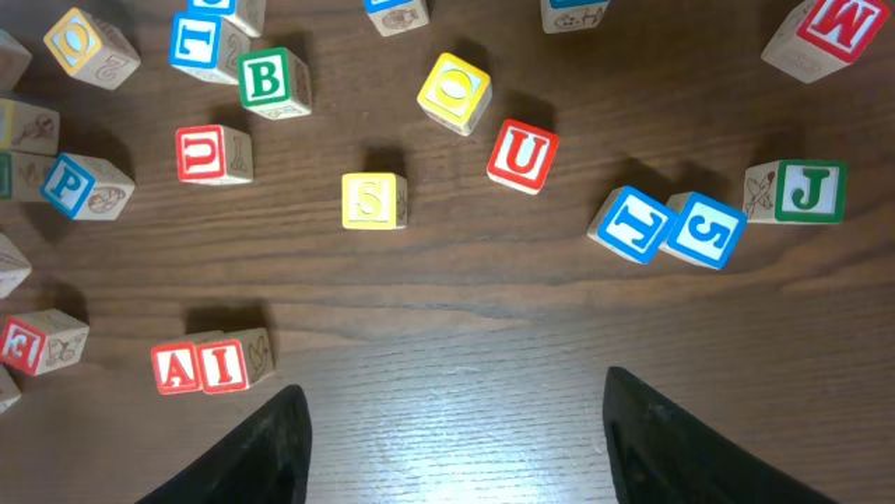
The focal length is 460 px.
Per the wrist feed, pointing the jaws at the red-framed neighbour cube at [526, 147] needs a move up.
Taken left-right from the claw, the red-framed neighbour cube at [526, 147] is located 4.2 centimeters right.
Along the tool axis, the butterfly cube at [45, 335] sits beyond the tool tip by 15.8 centimeters.
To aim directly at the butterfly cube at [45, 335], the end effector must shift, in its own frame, down.
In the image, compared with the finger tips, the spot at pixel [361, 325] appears higher.
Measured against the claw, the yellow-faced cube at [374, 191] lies left.
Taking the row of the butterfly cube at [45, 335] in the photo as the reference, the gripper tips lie below it.
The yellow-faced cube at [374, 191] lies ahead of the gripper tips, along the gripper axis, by 16.5 centimeters.
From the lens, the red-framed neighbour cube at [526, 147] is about 23.4 centimeters away.
